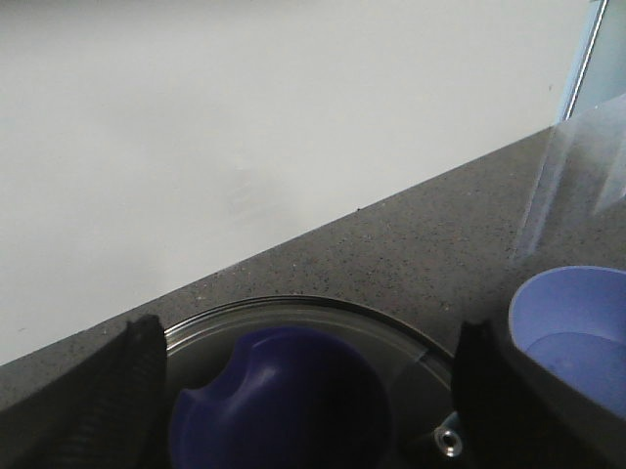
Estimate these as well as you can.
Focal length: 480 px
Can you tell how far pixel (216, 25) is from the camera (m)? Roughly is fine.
Depth: 0.33 m.
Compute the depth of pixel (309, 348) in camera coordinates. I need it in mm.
About 171 mm.
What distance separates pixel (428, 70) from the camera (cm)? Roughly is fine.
Depth: 48 cm.
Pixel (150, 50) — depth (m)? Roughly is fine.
I'd estimate 0.32 m.
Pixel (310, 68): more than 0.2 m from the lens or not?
yes
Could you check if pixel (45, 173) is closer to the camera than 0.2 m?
no
